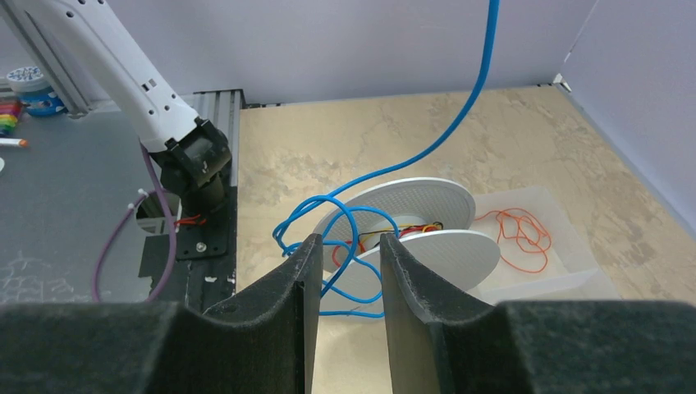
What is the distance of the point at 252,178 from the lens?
1.973 feet

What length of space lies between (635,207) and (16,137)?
3.560ft

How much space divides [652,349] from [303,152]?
632 millimetres

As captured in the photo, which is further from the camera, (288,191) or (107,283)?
(288,191)

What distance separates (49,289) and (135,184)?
187 millimetres

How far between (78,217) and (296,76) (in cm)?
46.0

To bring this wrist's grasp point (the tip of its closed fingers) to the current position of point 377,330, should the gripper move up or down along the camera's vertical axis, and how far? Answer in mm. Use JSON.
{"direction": "down", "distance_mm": 147}

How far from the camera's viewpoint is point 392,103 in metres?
0.743

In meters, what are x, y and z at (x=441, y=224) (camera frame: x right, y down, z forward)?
(0.097, 0.024, 0.400)

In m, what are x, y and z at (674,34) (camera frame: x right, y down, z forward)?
(0.529, -0.279, 0.584)

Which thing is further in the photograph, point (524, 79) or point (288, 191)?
point (524, 79)

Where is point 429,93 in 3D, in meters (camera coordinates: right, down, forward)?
(0.174, -0.254, 0.829)

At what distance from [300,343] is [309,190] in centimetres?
51.4

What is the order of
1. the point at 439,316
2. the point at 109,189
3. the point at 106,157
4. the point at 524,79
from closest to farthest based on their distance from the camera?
1. the point at 439,316
2. the point at 109,189
3. the point at 106,157
4. the point at 524,79

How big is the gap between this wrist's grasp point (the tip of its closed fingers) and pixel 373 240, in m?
0.238

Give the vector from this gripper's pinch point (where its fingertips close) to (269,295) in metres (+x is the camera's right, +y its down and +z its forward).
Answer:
(-0.018, 0.006, -0.067)

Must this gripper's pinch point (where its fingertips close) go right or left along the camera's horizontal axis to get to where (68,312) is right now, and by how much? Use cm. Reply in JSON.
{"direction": "left", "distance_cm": 2.6}

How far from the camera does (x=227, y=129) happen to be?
66.8 cm

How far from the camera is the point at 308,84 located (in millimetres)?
757

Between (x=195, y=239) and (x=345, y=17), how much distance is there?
47.5cm

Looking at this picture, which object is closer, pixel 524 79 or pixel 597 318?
pixel 597 318

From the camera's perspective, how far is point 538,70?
83.4 cm

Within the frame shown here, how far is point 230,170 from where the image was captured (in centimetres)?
59.9

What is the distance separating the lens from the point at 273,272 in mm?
101

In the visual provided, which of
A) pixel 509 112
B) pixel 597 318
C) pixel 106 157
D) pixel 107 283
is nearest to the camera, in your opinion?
pixel 597 318

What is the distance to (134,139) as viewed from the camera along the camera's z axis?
2.084 feet

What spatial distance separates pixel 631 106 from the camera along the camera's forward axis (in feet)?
2.192
